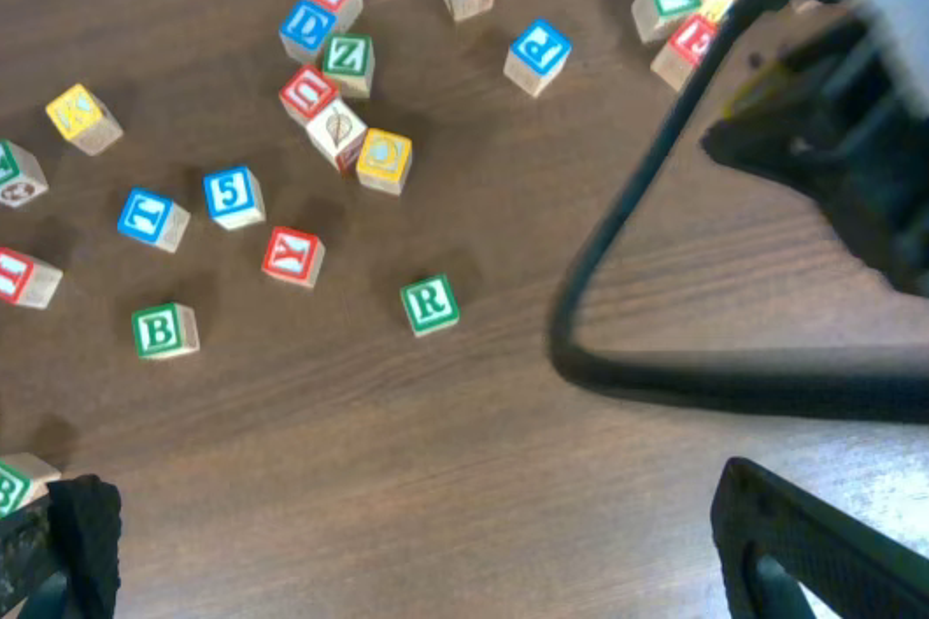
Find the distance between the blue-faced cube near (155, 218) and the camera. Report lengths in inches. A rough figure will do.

15 in

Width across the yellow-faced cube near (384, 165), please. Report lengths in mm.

33 mm

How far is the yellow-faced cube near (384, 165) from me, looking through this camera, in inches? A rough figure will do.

15 in

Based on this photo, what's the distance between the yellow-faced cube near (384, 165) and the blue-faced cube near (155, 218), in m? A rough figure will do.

0.15 m

